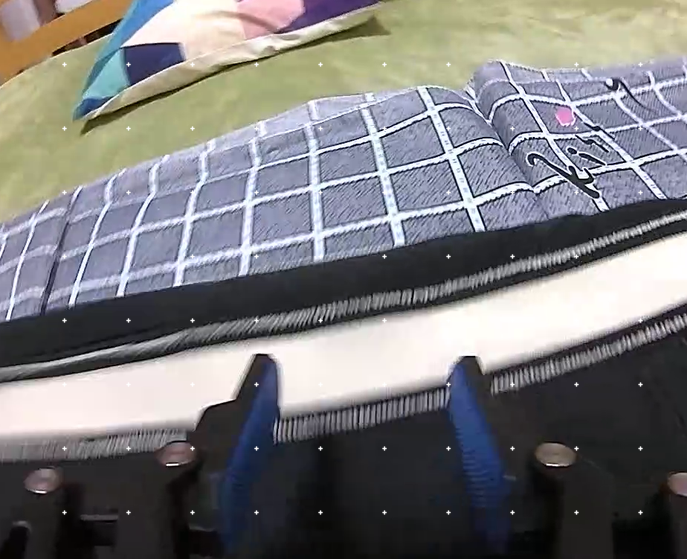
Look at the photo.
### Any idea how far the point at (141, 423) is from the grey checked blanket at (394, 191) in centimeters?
about 18.0 centimeters

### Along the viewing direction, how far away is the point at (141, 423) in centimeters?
about 18.6 centimeters

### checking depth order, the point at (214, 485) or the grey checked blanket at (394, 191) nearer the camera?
the point at (214, 485)

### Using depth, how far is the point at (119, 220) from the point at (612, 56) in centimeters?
about 43.4 centimeters

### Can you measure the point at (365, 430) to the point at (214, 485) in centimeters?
about 9.4 centimeters

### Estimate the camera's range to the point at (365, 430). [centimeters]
about 16.1 centimeters

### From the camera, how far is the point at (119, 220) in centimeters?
about 30.3 centimeters

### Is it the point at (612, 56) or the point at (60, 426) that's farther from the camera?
the point at (612, 56)

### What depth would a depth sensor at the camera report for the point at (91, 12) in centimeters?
about 65.9 centimeters

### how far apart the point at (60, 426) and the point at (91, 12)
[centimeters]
about 80.9 centimeters

